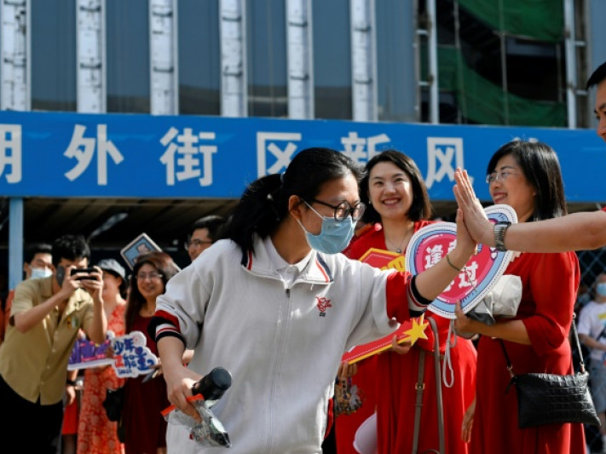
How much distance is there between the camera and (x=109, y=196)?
811 centimetres

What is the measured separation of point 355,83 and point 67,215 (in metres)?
6.47

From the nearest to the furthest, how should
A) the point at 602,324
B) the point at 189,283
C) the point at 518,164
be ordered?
the point at 189,283
the point at 518,164
the point at 602,324

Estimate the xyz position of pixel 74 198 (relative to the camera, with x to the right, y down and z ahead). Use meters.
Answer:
(-1.88, -0.23, 8.68)

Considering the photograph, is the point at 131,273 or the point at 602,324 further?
the point at 602,324

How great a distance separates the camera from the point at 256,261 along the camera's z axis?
3.25 meters

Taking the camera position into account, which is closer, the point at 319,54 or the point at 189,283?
the point at 189,283

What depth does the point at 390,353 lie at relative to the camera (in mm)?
4734

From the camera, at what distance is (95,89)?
14.7 meters

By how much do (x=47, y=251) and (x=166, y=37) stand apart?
7.94m

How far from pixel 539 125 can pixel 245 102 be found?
16.8 feet

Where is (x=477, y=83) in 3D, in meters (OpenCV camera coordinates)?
(2.87, -2.37, 17.01)

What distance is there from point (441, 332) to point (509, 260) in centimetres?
75

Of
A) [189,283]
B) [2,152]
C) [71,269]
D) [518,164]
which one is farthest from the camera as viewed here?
[2,152]

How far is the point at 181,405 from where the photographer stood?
2.92 meters

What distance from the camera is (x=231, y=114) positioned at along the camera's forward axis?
593 inches

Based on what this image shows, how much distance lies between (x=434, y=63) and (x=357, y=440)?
12.3 meters

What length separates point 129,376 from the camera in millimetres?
6664

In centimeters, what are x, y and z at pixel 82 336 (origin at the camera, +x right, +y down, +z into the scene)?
(-156, 77, 745)

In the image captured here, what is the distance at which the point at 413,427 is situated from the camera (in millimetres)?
4555

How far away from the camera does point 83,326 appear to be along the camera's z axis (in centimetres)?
697

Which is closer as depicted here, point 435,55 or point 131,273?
point 131,273

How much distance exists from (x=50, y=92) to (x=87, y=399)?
813 cm
